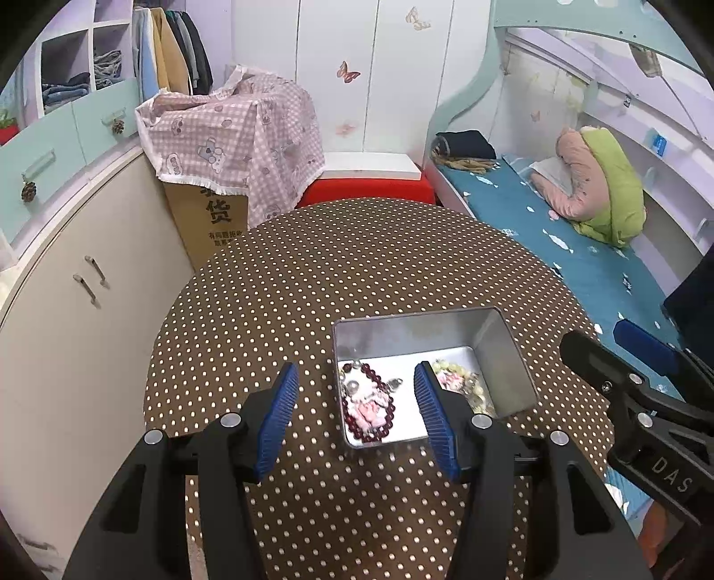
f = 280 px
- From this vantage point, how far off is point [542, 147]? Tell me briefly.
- Depth: 138.0 centimetres.
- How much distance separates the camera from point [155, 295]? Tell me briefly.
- About 82.1 centimetres.
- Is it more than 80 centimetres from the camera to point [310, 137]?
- Yes
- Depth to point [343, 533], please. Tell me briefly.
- It's about 15.5 centimetres away.
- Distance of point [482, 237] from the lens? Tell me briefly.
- 40.7 centimetres or so.
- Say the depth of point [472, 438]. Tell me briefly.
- It's 7.0 centimetres away.
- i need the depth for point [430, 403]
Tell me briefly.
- Roughly 9.4 centimetres from the viewpoint.
